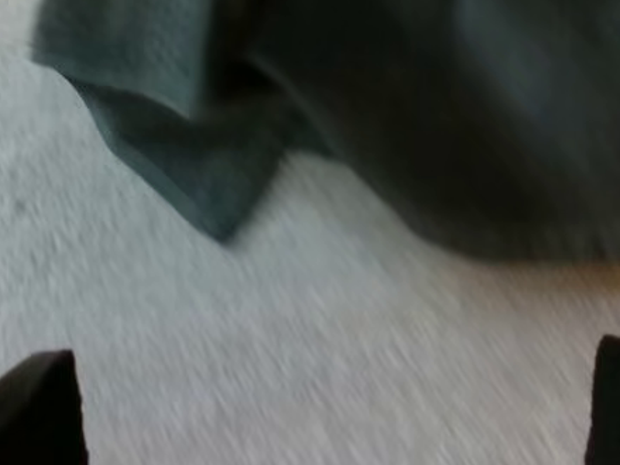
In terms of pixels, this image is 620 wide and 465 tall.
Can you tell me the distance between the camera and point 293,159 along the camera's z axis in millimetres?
315

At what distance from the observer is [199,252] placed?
1.043 feet

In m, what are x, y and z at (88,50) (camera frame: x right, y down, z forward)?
(-0.081, -0.067, 0.312)

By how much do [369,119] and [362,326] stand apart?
0.233ft

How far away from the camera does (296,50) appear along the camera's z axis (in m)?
0.298

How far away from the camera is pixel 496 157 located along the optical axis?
0.279 meters

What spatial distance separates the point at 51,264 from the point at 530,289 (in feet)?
0.592

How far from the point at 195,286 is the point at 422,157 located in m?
0.096

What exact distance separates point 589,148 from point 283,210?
0.350ft

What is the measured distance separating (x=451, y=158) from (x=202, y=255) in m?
0.099

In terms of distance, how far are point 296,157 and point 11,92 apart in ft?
0.421

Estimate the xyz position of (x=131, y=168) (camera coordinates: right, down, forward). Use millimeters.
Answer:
(-69, -25, 331)

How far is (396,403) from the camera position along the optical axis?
29.0cm

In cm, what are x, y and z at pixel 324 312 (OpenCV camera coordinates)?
(0.5, 2.8, 30.2)

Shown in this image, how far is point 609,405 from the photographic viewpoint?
12.2 centimetres

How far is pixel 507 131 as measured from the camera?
0.277 metres

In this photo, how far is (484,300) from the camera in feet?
0.936

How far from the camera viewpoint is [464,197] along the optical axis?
0.283m
